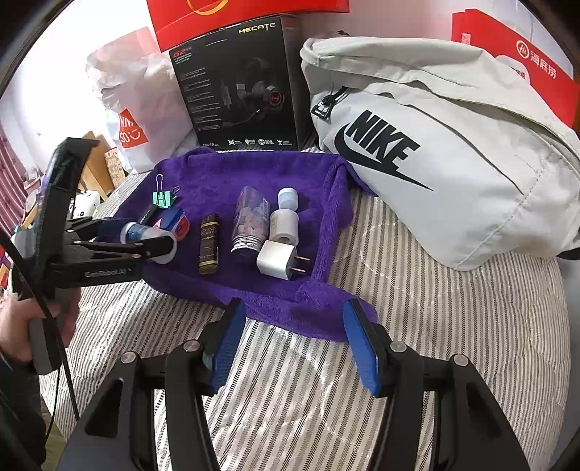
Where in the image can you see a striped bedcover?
(417, 344)

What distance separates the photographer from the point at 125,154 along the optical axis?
0.353 meters

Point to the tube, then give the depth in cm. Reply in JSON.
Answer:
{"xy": [145, 232], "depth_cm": 19.8}

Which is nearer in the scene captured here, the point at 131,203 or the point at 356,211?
the point at 356,211

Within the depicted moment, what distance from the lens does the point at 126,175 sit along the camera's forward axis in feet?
2.092

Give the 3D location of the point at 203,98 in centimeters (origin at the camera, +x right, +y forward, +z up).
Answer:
(-15.9, 30.2, 25.7)

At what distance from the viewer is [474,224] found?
13.6 centimetres

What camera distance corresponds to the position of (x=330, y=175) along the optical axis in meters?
0.255

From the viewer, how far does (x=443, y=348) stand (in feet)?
0.490

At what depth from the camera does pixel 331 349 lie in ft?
0.548

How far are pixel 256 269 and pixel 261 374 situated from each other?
0.332 feet

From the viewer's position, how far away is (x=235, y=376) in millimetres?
161

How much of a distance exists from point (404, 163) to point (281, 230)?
132 mm

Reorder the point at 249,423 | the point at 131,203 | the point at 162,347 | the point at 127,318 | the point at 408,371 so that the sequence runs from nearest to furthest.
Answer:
the point at 408,371 < the point at 249,423 < the point at 162,347 < the point at 127,318 < the point at 131,203

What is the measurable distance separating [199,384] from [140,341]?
0.620ft

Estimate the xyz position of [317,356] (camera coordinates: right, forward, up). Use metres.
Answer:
(0.018, 0.165, -0.089)

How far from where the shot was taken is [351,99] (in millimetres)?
225

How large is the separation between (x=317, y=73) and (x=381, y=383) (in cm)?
31.4

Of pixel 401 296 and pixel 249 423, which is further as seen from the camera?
pixel 401 296
